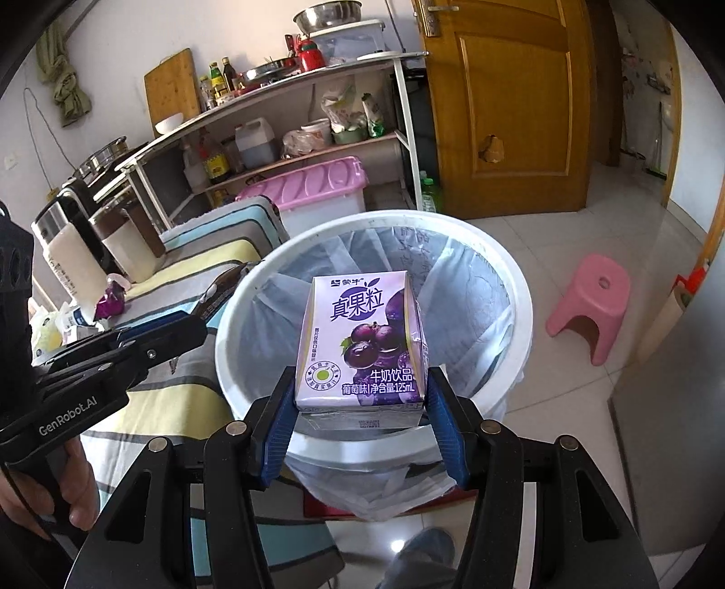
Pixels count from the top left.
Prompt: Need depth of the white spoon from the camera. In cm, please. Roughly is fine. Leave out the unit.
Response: no white spoon in view

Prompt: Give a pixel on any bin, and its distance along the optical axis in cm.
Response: x=508, y=272, 19 cm

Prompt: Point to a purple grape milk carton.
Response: x=363, y=340

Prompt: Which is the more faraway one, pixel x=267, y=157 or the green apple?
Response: green apple not found

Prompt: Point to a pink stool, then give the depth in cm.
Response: x=594, y=304, 52 cm

